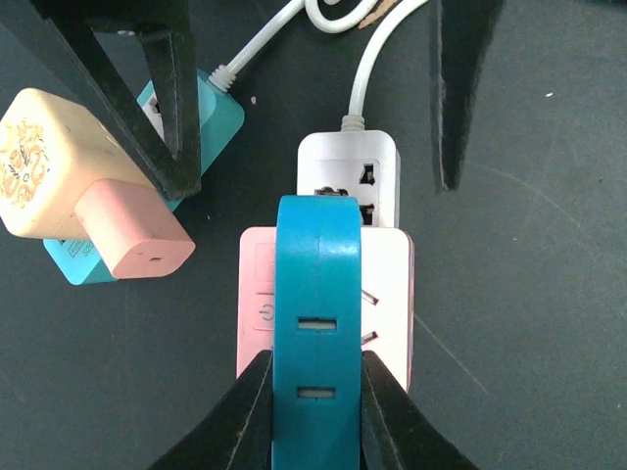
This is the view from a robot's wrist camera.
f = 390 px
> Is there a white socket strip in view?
Yes.
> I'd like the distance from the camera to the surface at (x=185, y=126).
14.3 centimeters.
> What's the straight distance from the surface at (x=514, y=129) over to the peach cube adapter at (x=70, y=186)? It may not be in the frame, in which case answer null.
21.6 centimeters.
